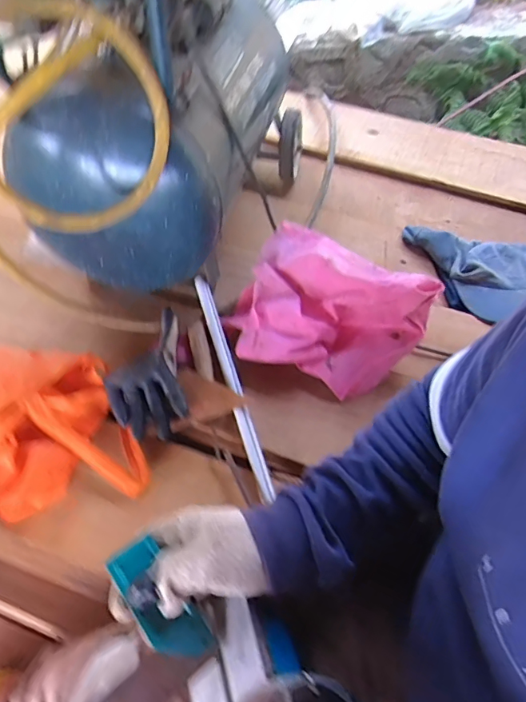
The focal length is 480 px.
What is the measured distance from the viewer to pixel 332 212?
1009 mm

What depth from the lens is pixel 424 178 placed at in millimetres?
1066

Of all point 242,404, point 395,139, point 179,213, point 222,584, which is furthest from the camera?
point 395,139

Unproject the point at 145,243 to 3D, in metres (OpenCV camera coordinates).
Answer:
(-0.153, -0.140, 0.624)

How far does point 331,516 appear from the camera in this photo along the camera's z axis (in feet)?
1.312

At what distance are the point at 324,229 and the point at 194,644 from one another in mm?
848

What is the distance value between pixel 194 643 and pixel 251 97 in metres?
0.742

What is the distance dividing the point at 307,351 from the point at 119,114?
1.289ft

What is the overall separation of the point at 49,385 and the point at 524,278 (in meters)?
0.828

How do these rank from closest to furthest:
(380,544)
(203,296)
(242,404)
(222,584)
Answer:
(222,584), (380,544), (242,404), (203,296)

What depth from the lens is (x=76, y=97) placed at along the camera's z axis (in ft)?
1.798

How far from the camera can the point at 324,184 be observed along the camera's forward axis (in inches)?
38.98

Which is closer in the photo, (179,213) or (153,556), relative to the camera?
(153,556)

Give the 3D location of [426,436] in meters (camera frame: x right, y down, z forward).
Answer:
(0.145, 0.076, 0.426)

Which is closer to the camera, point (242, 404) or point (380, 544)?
point (380, 544)

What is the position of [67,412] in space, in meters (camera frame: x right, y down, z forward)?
(-0.271, 0.086, 0.665)

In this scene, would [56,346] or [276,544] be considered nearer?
[276,544]

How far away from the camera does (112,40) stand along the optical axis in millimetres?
489

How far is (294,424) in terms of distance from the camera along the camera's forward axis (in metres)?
0.693

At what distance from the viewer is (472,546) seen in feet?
1.025

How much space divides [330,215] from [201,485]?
629 millimetres

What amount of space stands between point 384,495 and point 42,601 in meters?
0.610

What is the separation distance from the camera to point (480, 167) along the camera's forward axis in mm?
1066
